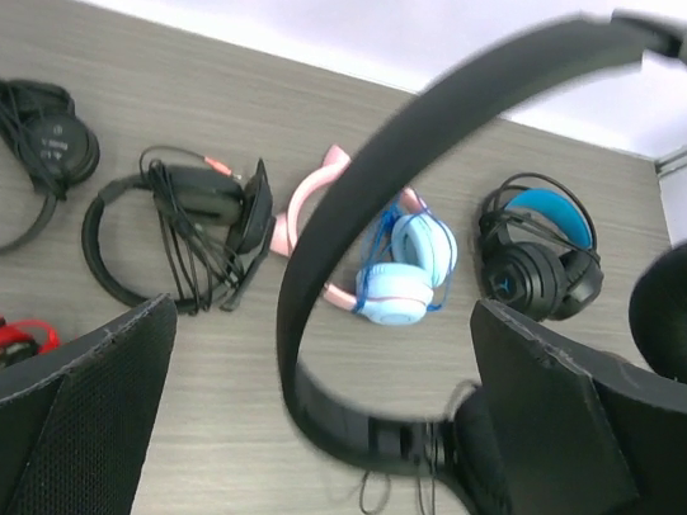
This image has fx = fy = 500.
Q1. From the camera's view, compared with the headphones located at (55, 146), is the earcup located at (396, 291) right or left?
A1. Right.

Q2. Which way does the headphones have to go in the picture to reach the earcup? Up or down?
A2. Down.

